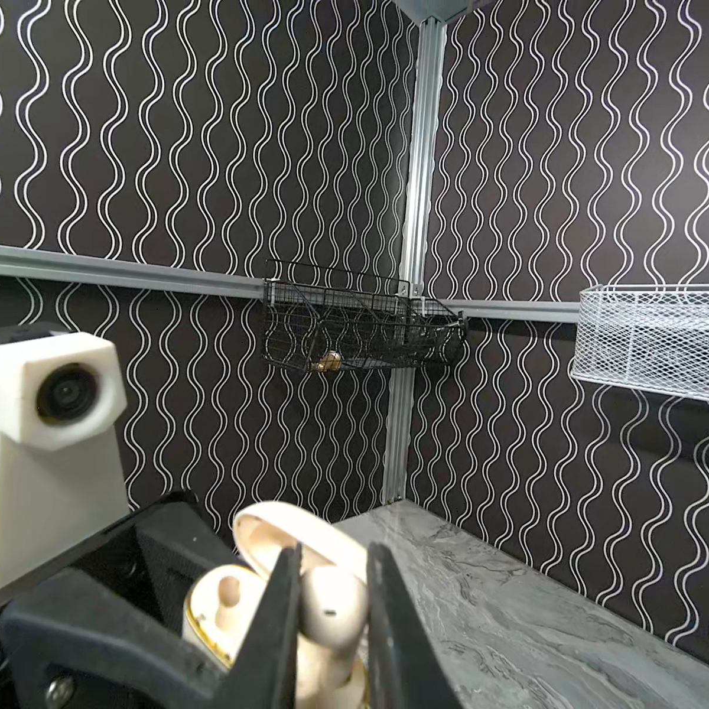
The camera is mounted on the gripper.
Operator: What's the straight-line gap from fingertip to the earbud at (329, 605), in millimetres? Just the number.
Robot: 19
